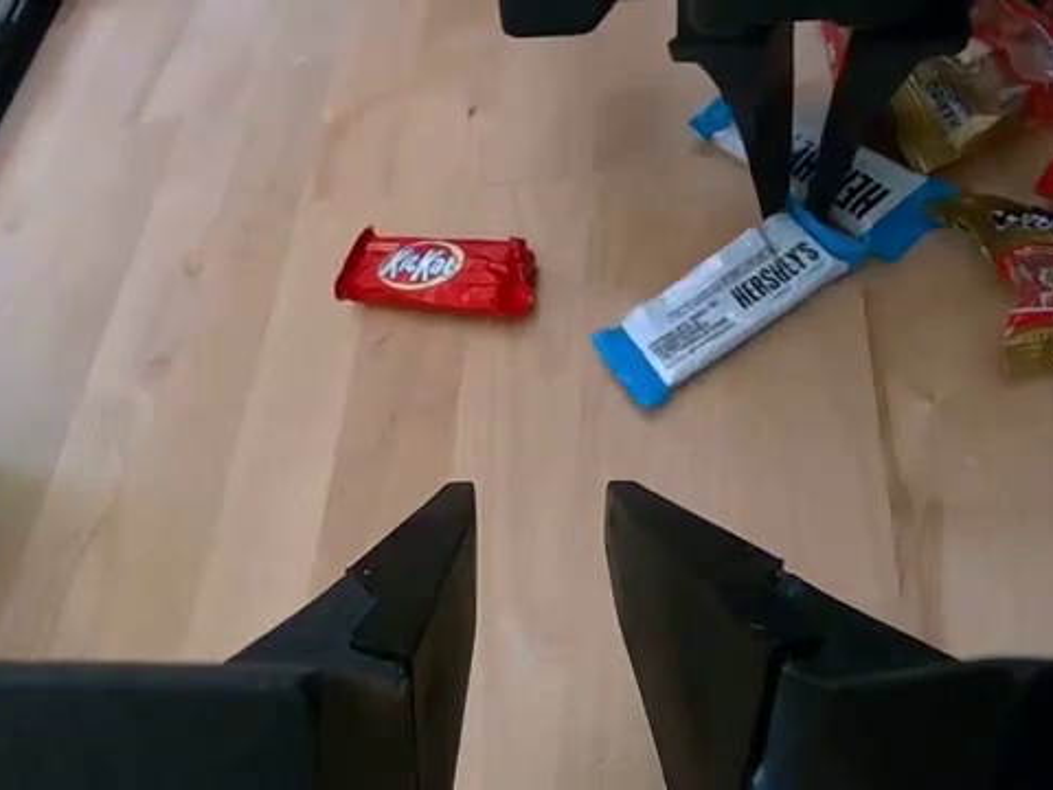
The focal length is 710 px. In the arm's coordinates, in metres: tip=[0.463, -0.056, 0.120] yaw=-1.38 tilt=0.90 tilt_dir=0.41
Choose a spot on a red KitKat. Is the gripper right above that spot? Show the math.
Red KitKat: at (437, 271)
Spot straight below the gripper: (620, 661)
Offset right in the picture ≈ -0.054 m
Offset up in the picture ≈ 0.146 m
Picture right, in the arm's axes = (cos(yaw), sin(yaw)) = (cos(-1.38), sin(-1.38)) = (0.190, -0.982)
Picture up, in the arm's axes = (-sin(yaw), cos(yaw)) = (0.982, 0.190)
Move = offset right · picture right + offset up · picture up = -0.054 · (0.190, -0.982) + 0.146 · (0.982, 0.190) = (0.133, 0.081) m
Goal = tip + move = (0.463, -0.056) + (0.133, 0.081) = (0.596, 0.025) m
Distance to move = √(0.133² + 0.081²) = 0.156 m
Lined up (within 0.02 m)? 0.156 ≥ 0.02, so no
